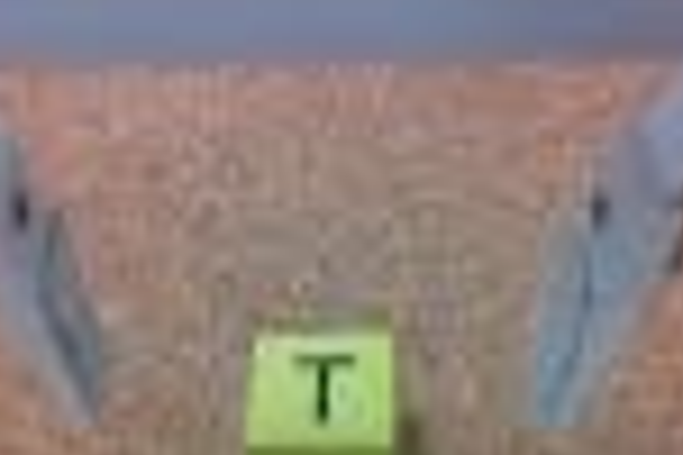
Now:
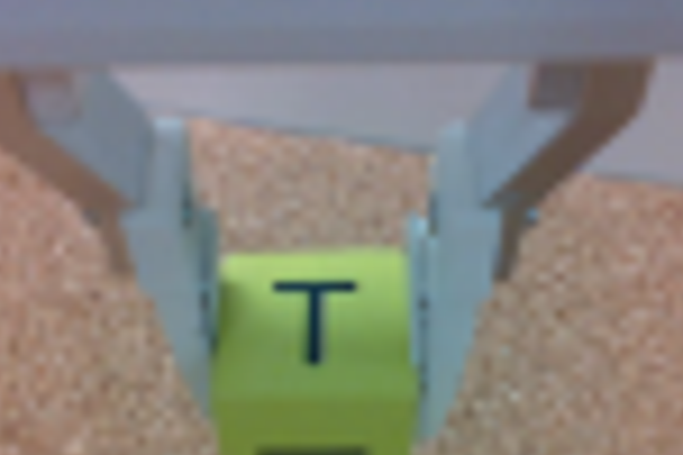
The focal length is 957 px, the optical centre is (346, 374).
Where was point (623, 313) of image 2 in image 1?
[557, 152]
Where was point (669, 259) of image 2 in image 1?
[592, 102]
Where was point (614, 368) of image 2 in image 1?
[553, 197]
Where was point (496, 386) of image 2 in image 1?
[455, 224]
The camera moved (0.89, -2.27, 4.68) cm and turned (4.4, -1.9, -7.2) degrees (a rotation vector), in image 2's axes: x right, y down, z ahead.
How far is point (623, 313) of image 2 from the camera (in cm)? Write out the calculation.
In image 1: (557, 152)
Lens distortion: small
Without the rotation = (557, 152) rotated by (-4.4, 1.9, 7.2) degrees = (609, 256)
Disparity in y = 256 - 313 = -57 px
Pixels from centre = 256 - 374 = -118 px
Depth = (focal length × move down - pixels from centre × move ahead) / disparity = (957 × (-2.27) - (-118) × 4.68) / (-57) = (-2172.39 - (-552.24)) / (-57) = -1620.15 / (-57) = 28.4 cm
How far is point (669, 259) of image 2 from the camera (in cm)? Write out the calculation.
In image 1: (592, 102)
Lens distortion: small
Without the rotation = (592, 102) rotated by (-4.4, 1.9, 7.2) degrees = (649, 212)
Disparity in y = 212 - 259 = -47 px
Pixels from centre = 212 - 374 = -162 px
Depth = (focal length × move down - pixels from centre × move ahead) / disparity = (957 × (-2.27) - (-162) × 4.68) / (-47) = (-2172.39 - (-758.16)) / (-47) = -1414.23 / (-47) = 30.1 cm
